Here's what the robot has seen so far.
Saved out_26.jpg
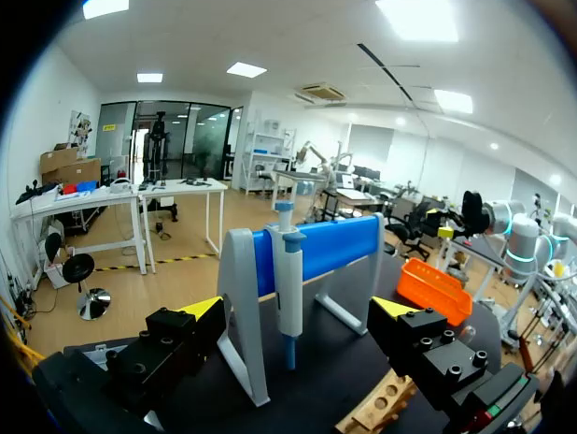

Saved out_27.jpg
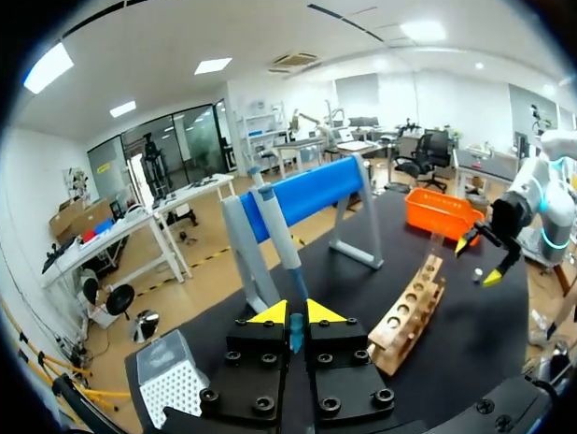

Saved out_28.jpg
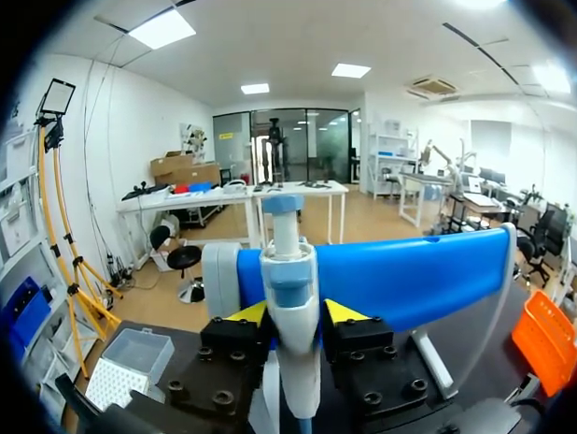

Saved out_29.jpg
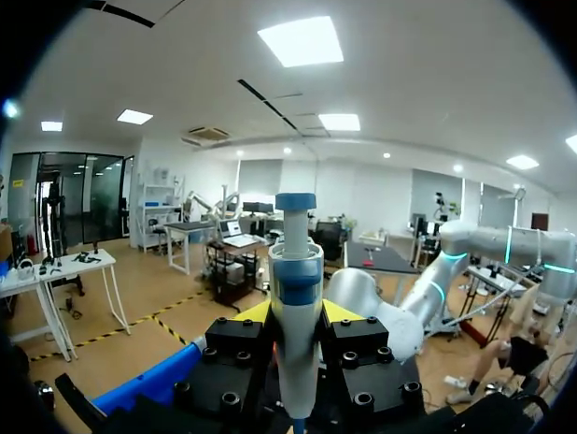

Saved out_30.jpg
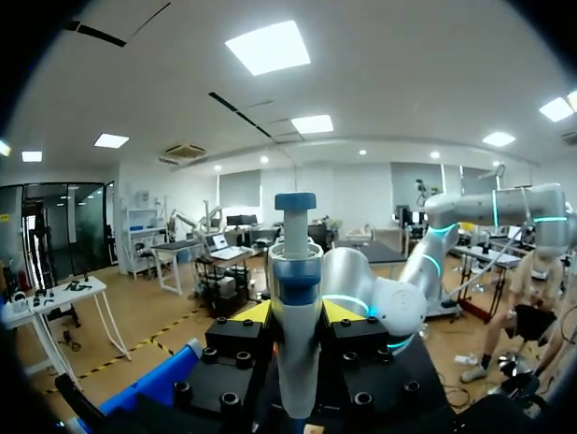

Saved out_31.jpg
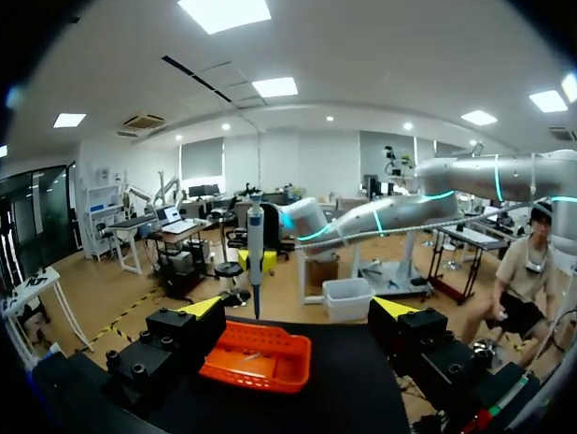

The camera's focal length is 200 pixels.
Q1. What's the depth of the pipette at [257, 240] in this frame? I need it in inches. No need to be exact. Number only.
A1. 12

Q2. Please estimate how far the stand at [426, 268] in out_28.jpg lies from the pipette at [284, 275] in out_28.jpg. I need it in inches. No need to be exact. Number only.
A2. 4

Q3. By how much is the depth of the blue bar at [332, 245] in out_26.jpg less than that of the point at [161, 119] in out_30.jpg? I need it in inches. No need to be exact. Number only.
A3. 74

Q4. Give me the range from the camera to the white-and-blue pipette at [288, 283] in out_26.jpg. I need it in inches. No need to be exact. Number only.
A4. 7

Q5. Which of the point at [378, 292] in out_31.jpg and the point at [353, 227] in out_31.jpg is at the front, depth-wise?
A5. point at [353, 227] in out_31.jpg

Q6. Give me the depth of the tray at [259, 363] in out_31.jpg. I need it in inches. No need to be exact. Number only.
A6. 16

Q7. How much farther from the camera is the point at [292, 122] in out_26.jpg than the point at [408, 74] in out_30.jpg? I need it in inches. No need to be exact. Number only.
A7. 140

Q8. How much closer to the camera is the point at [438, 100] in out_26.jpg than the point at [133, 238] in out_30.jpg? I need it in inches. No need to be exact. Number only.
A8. 51

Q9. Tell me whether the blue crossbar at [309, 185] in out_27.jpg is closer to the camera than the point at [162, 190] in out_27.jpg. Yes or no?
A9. Yes.

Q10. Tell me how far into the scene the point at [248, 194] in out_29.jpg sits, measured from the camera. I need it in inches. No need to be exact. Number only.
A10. 242

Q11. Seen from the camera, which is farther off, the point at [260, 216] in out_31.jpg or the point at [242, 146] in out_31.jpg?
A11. point at [242, 146] in out_31.jpg

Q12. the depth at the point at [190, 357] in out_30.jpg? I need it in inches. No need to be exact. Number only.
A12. 9

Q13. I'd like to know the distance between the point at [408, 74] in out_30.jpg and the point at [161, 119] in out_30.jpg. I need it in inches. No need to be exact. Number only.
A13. 122

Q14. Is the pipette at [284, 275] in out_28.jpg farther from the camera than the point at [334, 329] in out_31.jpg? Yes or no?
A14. No.

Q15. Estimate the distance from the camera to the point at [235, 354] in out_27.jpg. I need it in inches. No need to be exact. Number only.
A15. 3

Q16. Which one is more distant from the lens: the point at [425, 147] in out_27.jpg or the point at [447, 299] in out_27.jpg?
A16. point at [425, 147] in out_27.jpg

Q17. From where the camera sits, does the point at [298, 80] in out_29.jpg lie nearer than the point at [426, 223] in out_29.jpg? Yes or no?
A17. Yes.

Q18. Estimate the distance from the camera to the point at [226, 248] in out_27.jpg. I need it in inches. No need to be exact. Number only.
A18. 82

